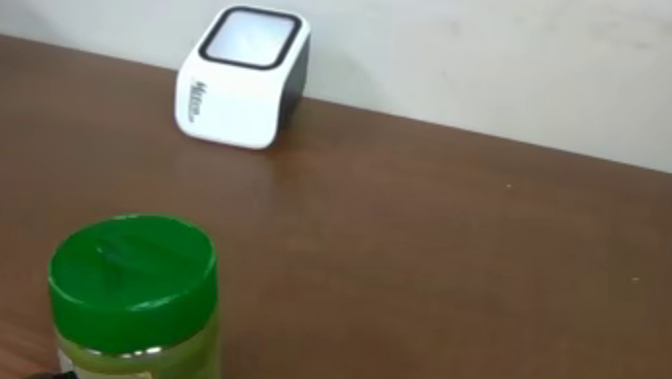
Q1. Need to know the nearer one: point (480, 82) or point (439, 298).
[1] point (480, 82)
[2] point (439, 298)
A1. [2]

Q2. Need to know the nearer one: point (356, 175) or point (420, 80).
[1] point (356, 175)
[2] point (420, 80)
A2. [1]

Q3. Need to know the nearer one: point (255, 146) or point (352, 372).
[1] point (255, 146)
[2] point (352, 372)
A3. [2]

